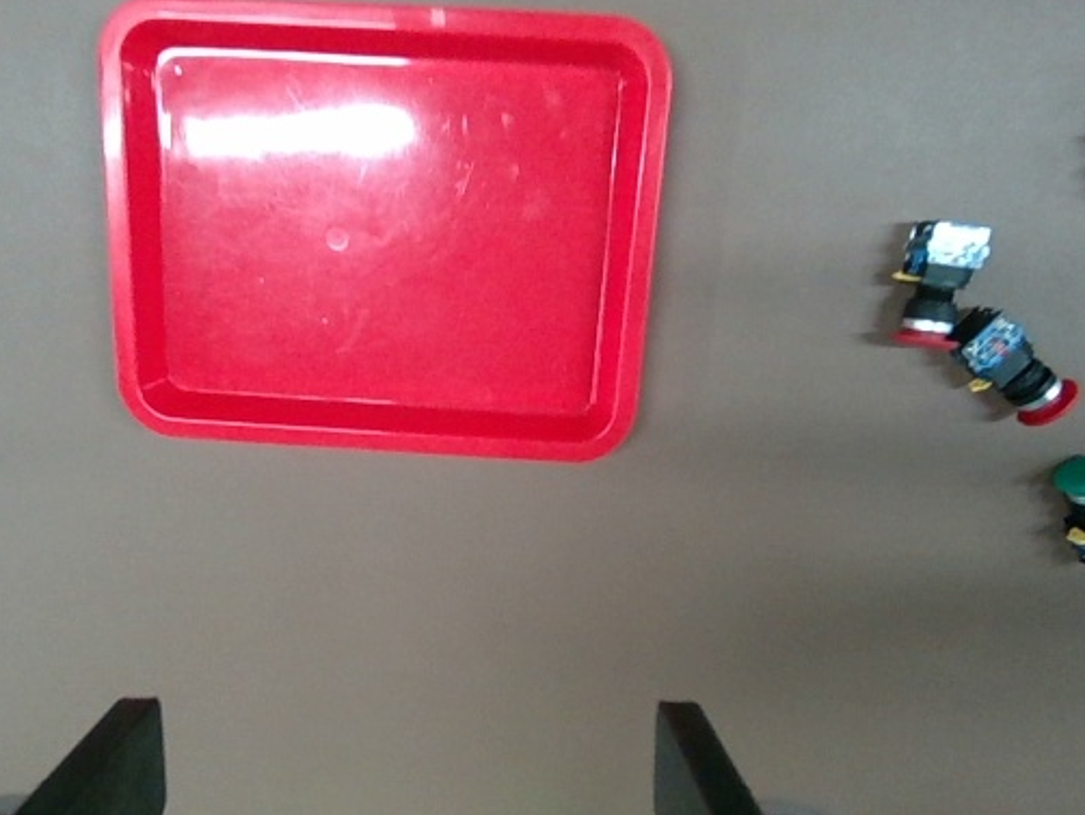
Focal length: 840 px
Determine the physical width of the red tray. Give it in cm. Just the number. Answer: 33.3
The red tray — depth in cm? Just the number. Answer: 53.2
